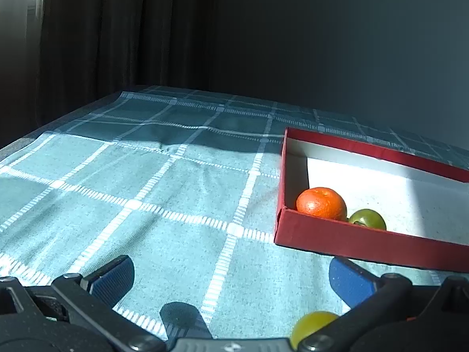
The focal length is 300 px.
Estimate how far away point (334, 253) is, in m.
0.22
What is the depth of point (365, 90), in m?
1.06
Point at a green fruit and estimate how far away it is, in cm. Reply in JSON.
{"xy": [369, 218], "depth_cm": 21.6}
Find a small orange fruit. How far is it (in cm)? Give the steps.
Pixel: (318, 201)
Edges: (297, 198), (346, 206)
Size in pixels = √((346 − 297)² + (206 − 198)²) = 50 px
Physical size ≈ 4.0 cm
Depth = focal length × physical size ÷ size in pixels = 300 × 4.0 ÷ 50 = 24.0 cm
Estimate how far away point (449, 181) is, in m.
0.35
